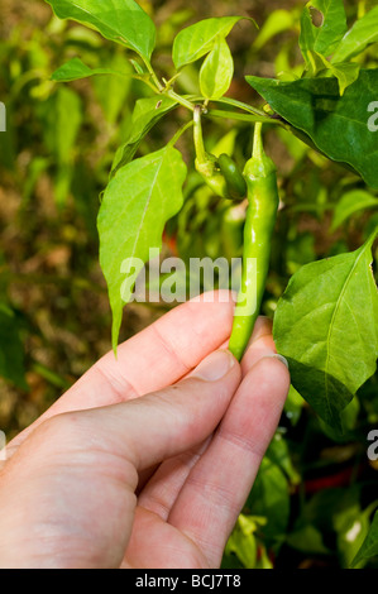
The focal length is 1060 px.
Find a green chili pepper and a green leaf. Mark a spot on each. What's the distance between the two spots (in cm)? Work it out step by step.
Green chili pepper: at (254, 242), depth: about 43.2 cm
Green leaf: at (135, 219), depth: about 38.1 cm
Gap in the image plane: about 4.6 cm
Depth gap = 43.2 - 38.1 = 5.1 cm
Total distance = sqrt(gap in the image plane^2 + depth gap^2) = sqrt(4.6^2 + 5.1^2) = 6.9 cm
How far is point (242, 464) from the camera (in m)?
0.441
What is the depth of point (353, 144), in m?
0.383
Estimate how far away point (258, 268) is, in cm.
43.4
